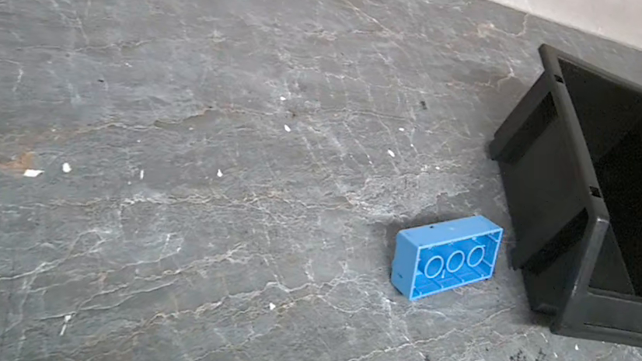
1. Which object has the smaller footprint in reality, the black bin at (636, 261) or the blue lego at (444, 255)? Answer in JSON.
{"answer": "blue lego"}
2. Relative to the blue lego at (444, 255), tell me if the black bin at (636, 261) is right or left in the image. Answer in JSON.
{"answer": "right"}
